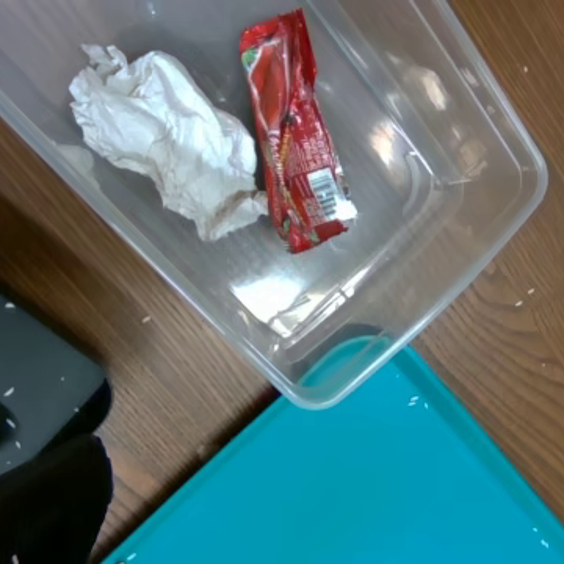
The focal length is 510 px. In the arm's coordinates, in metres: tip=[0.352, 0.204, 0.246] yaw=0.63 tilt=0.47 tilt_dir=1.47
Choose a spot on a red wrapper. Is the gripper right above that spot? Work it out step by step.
Red wrapper: at (312, 210)
Going straight down, the gripper lands at: (227, 291)
Offset right in the picture: about 0.050 m
Offset up in the picture: about 0.054 m
Picture right, in the arm's axes = (cos(yaw), sin(yaw)) = (cos(0.63), sin(0.63)) = (0.808, 0.589)
Picture up, in the arm's axes = (-sin(yaw), cos(yaw)) = (-0.589, 0.808)
Move = offset right * picture right + offset up * picture up = 0.050 * (0.808, 0.589) + 0.054 * (-0.589, 0.808) = (0.009, 0.073) m
Goal = tip + move = (0.352, 0.204) + (0.009, 0.073) = (0.361, 0.277) m
Distance to move = sqrt(0.009^2 + 0.073^2) = 0.074 m
Lined up (within 0.02 m)? 0.074 >= 0.02, so no
